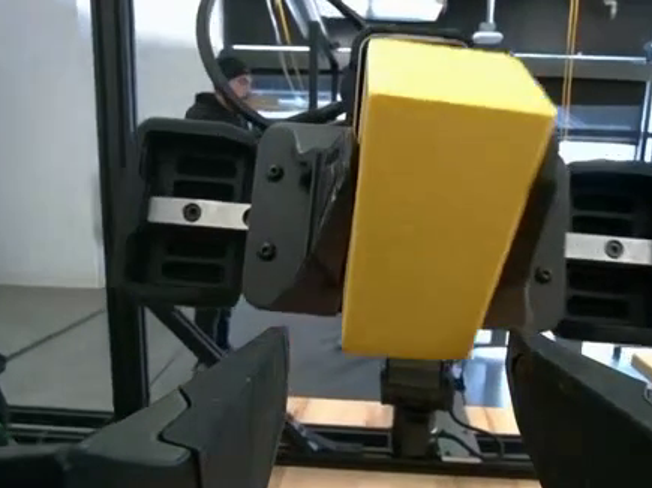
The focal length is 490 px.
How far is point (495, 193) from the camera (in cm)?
8.4
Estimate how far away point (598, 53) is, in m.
4.172
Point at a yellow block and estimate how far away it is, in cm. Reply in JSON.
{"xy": [457, 119], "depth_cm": 7.7}
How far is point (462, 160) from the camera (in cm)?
8.0
